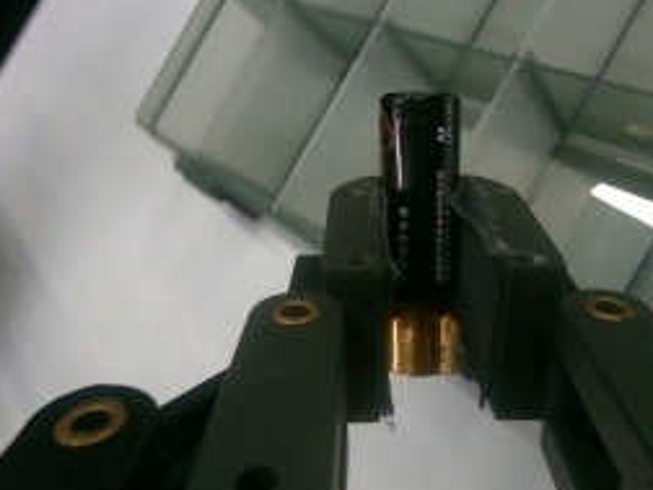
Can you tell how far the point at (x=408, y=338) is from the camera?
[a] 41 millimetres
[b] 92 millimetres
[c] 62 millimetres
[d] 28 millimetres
[b]
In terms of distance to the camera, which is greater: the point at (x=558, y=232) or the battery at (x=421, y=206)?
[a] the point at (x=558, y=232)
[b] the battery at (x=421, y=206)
[a]
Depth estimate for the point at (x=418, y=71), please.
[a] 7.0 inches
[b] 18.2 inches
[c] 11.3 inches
[a]
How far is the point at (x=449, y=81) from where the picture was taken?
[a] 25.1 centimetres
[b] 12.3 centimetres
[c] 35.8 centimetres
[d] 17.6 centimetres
[d]
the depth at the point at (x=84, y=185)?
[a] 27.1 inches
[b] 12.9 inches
[b]
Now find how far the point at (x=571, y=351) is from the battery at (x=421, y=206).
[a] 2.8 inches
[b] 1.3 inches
[b]
